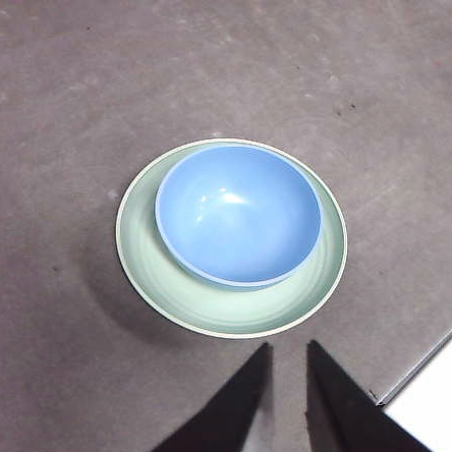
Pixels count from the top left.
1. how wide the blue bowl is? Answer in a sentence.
The width across the blue bowl works out to 5.5 inches.
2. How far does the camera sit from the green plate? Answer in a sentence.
The range from the camera to the green plate is 15.0 inches.
